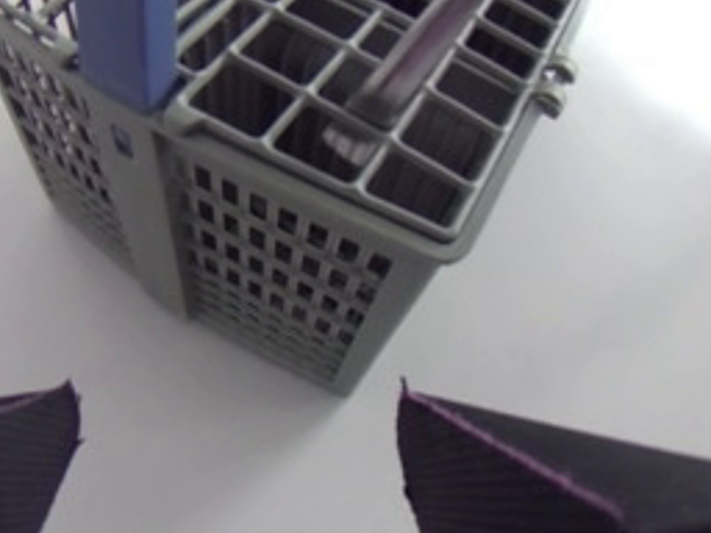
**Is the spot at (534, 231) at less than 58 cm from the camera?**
Yes

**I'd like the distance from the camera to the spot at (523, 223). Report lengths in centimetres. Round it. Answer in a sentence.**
Relative to the camera, the spot at (523, 223) sits at a depth of 27 cm.

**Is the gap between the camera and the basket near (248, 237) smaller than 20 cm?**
Yes

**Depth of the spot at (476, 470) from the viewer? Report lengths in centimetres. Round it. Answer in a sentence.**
In this image, the depth of the spot at (476, 470) is roughly 7 cm.

